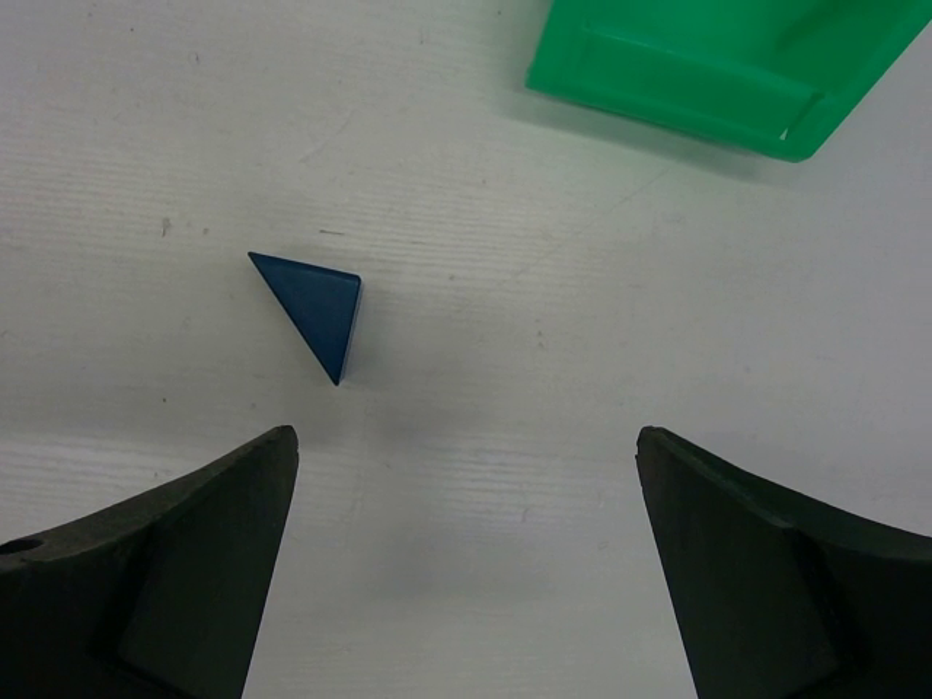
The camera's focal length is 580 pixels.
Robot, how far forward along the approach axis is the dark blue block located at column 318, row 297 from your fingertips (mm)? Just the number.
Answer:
61
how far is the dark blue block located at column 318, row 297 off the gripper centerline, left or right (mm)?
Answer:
54 left
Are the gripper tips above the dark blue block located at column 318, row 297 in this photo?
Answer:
no
